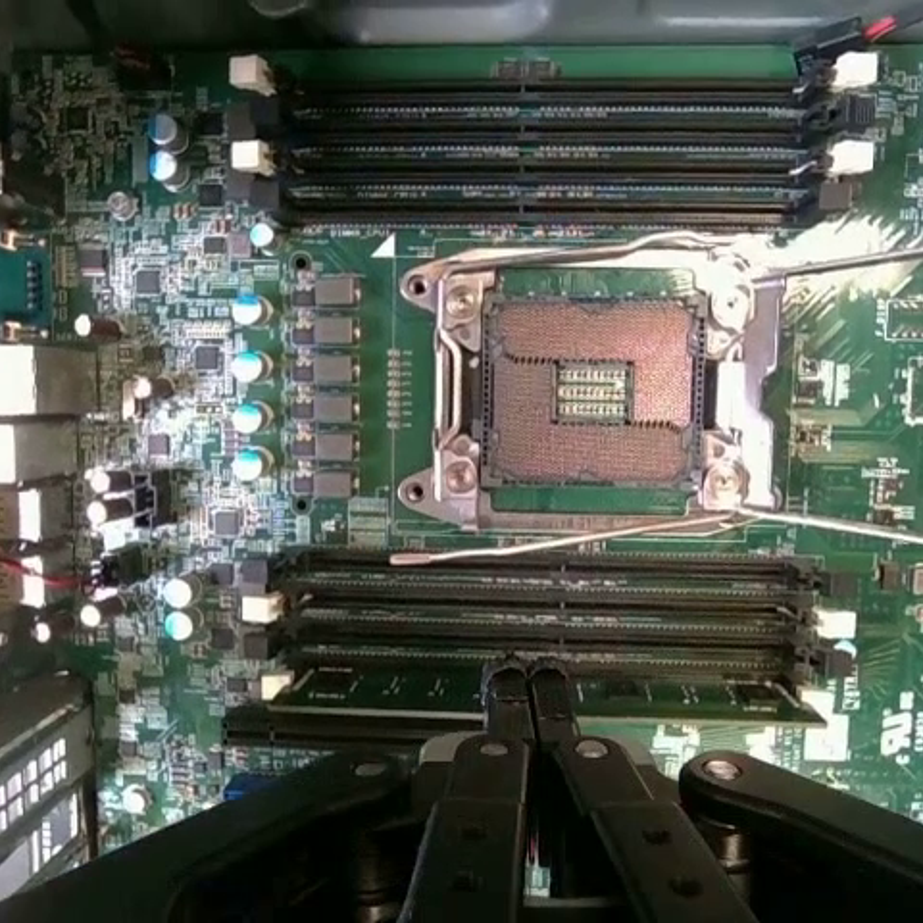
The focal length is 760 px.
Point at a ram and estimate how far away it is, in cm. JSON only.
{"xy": [666, 689], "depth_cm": 20.2}
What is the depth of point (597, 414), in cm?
20.4
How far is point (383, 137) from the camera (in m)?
0.20
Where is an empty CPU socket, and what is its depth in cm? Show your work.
Pixel: (593, 391)
Edges: (485, 392), (697, 392)
Span in the image = 697 - 485 = 212 px
Actual span ≈ 5.6 cm
Depth = focal length × actual span / span in the image = 760 × 5.6 / 212 = 20.1 cm
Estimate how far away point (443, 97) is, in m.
0.20
